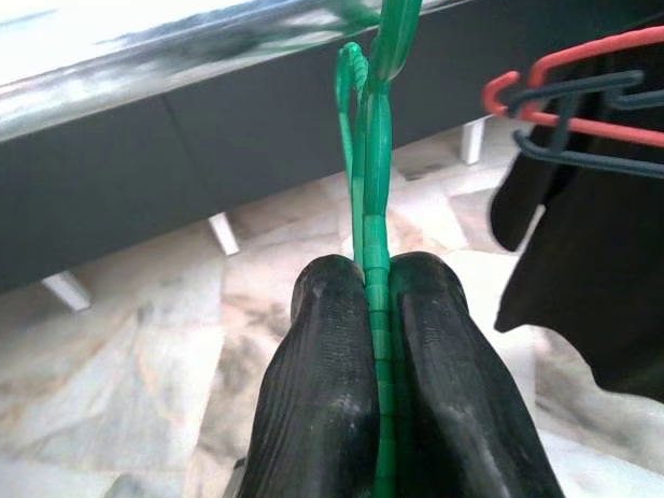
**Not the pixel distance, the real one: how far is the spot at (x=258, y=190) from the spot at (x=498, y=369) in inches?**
About 35.5 inches.

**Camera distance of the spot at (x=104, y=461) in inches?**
About 33.5 inches.

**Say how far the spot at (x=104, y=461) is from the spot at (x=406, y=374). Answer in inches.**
About 38.8 inches.

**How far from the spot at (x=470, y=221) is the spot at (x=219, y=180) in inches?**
About 24.3 inches.

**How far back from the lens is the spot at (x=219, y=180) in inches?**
About 34.7 inches.

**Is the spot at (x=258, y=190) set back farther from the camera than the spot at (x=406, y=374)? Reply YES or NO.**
YES.

